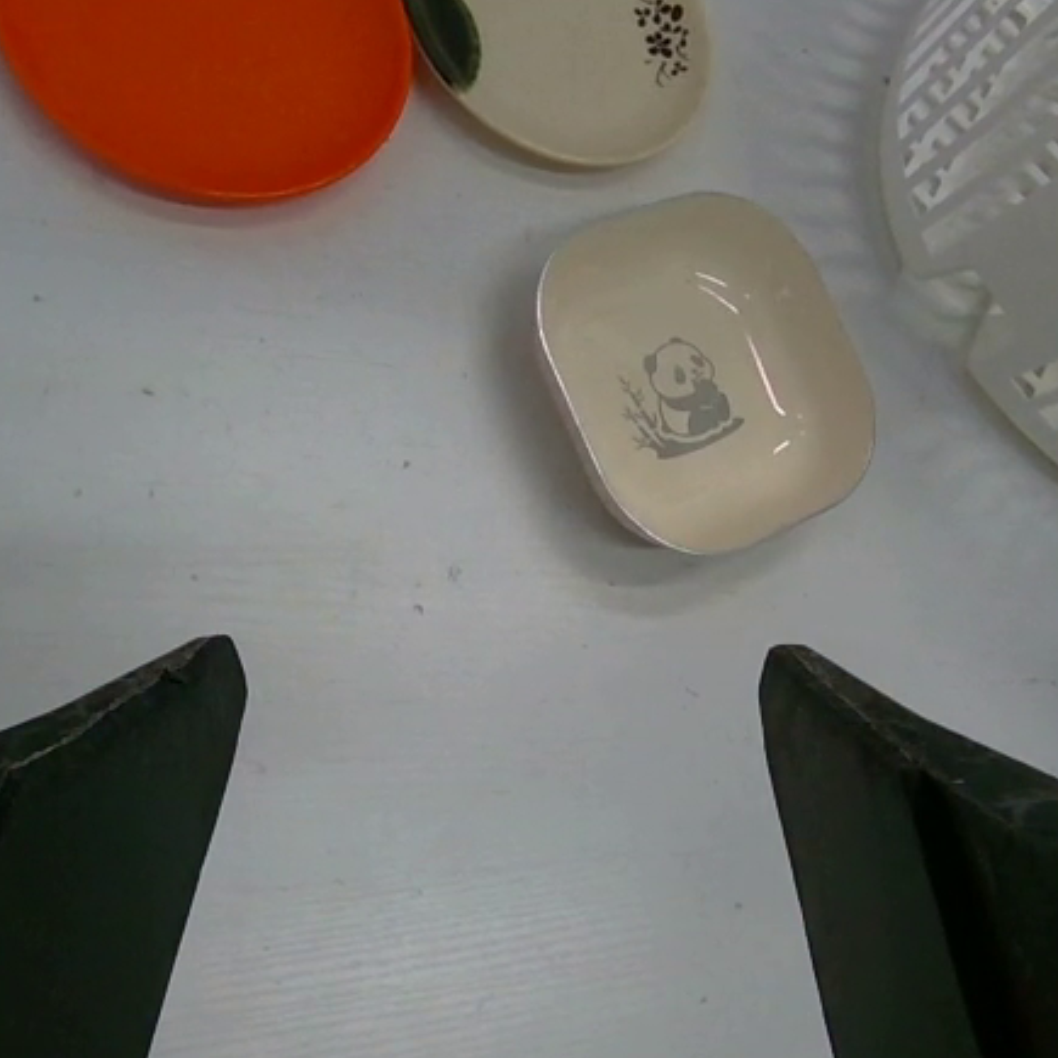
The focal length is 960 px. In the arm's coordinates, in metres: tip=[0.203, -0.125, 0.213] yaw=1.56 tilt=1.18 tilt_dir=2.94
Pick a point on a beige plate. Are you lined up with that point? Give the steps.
Beige plate: at (708, 378)
Spot straight below the gripper: (277, 736)
Offset right in the picture: about 0.176 m
Offset up in the picture: about 0.162 m
Picture right, in the arm's axes = (cos(yaw), sin(yaw)) = (cos(1.56), sin(1.56)) = (0.011, 1.000)
Picture up, in the arm's axes = (-sin(yaw), cos(yaw)) = (-1.000, 0.011)
Move = offset right * picture right + offset up * picture up = 0.176 * (0.011, 1.000) + 0.162 * (-1.000, 0.011) = (-0.160, 0.178) m
Goal = tip + move = (0.203, -0.125) + (-0.160, 0.178) = (0.043, 0.053) m
Distance to move = sqrt((-0.160)^2 + 0.178^2) = 0.239 m
Lined up (within 0.02 m)? 0.239 >= 0.02, so no
